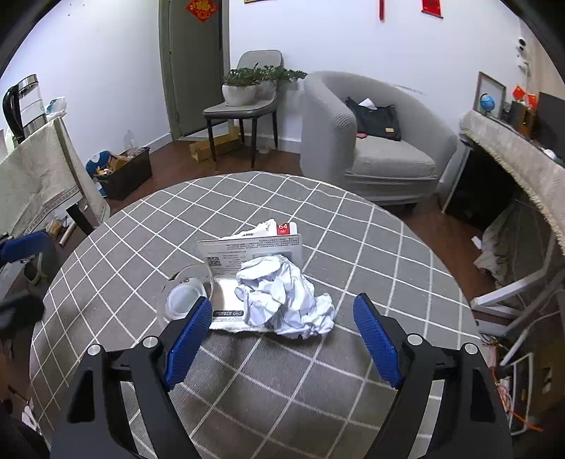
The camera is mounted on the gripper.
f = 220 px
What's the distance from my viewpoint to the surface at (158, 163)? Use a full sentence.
The surface at (158, 163) appears at a camera distance of 161.5 centimeters.

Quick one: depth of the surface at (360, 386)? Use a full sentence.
The camera sees the surface at (360, 386) at a depth of 11.6 centimeters.

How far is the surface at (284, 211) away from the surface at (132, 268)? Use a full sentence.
The real-world distance between the surface at (284, 211) and the surface at (132, 268) is approximately 18.0 centimeters.

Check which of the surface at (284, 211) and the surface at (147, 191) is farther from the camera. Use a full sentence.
Of the surface at (284, 211) and the surface at (147, 191), the one sitting further away is the surface at (147, 191).

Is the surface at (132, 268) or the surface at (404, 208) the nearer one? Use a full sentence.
Of the surface at (132, 268) and the surface at (404, 208), the one in front from the camera's view is the surface at (132, 268).

